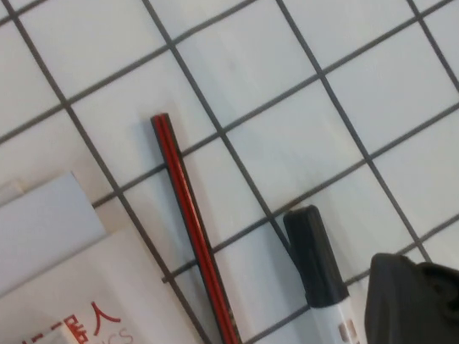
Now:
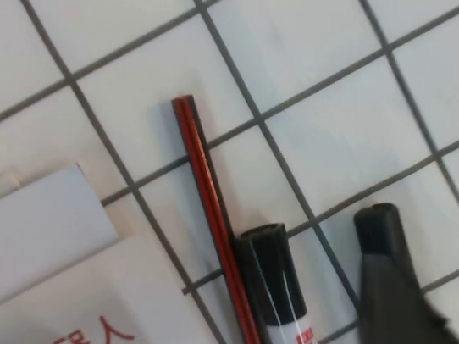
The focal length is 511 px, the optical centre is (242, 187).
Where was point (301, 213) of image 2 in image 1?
[260, 209]
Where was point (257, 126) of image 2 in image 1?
[219, 138]
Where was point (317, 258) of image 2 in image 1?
[275, 248]
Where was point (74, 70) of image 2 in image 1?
[69, 96]
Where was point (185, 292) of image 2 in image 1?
[164, 281]
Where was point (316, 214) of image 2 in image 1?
[272, 211]
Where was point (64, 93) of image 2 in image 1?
[61, 115]
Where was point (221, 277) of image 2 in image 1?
[195, 266]
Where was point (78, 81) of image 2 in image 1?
[72, 105]
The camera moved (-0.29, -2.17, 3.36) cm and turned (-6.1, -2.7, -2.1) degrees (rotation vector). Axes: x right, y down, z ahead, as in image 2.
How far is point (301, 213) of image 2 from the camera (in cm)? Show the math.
In image 1: (260, 209)
Lens distortion: small
Without the rotation = (260, 209) rotated by (6.1, 2.7, 2.1) degrees = (284, 156)
Parallax in y = 156 − 213 = -57 px
Pixels from centre = 156 − 187 = -31 px
Depth = (focal length × move down − pixels from centre × move ahead) / parallax = (511 × (-2.17) − (-31) × 3.36) / (-57) = (-1108.87 − (-104.16)) / (-57) = -1004.71 / (-57) = 17.6 cm
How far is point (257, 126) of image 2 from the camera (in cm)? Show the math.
In image 1: (219, 138)
Lens distortion: small
Without the rotation = (219, 138) rotated by (6.1, 2.7, 2.1) degrees = (246, 82)
Parallax in y = 82 − 126 = -44 px
Pixels from centre = 82 − 187 = -105 px
Depth = (focal length × move down − pixels from centre × move ahead) / parallax = (511 × (-2.17) − (-105) × 3.36) / (-44) = (-1108.87 − (-352.8)) / (-44) = -756.07 / (-44) = 17.2 cm
